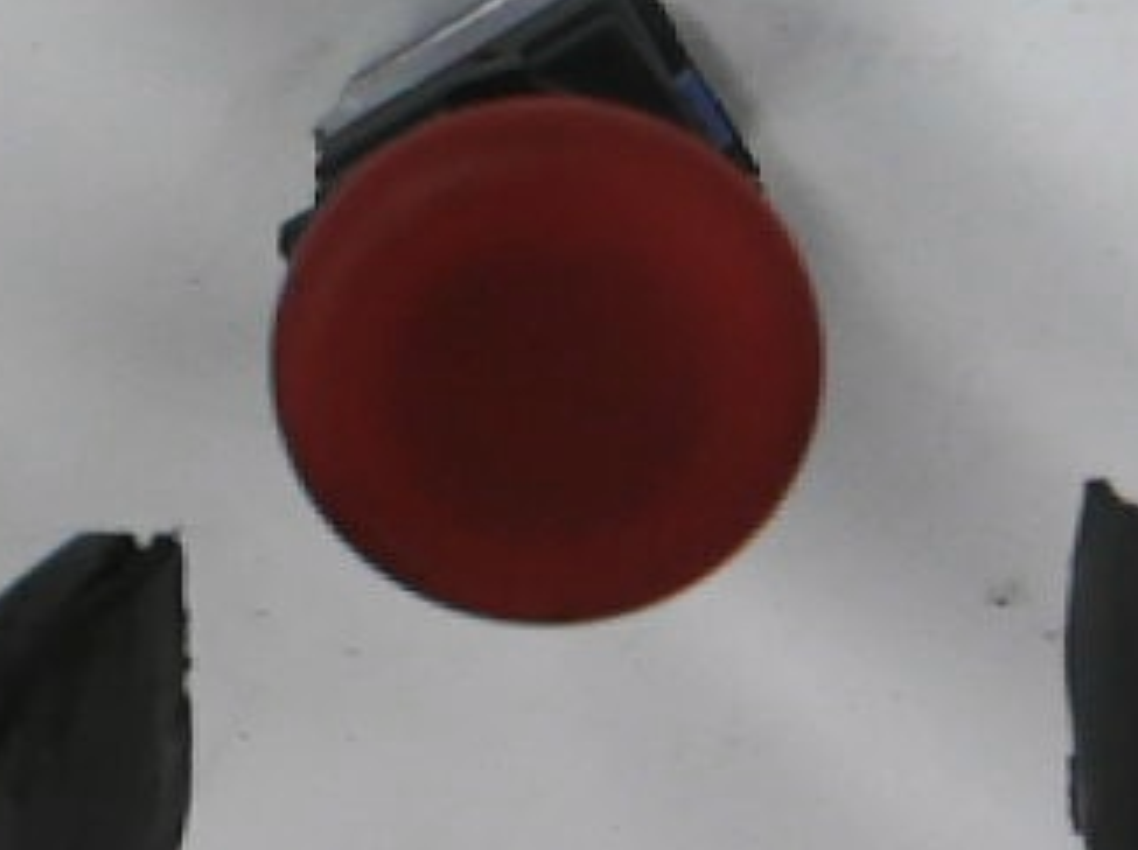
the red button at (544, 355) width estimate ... 4 cm
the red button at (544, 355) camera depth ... 12 cm
